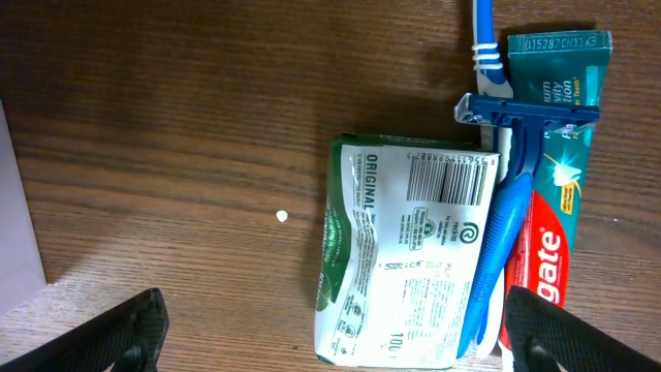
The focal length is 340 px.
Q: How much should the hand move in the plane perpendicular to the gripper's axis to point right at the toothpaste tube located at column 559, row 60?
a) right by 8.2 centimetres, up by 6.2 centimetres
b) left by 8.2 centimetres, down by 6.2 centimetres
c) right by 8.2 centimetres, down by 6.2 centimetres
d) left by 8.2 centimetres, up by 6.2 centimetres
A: a
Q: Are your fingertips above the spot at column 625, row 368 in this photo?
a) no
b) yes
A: b
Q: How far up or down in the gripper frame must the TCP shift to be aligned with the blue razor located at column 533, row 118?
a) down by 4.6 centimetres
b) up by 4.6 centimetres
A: b
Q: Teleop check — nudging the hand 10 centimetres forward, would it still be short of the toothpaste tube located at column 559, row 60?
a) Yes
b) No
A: b
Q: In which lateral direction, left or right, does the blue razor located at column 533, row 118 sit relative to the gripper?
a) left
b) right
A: b
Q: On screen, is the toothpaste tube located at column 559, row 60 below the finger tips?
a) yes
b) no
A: b
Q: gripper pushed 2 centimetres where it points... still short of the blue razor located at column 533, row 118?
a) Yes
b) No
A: a
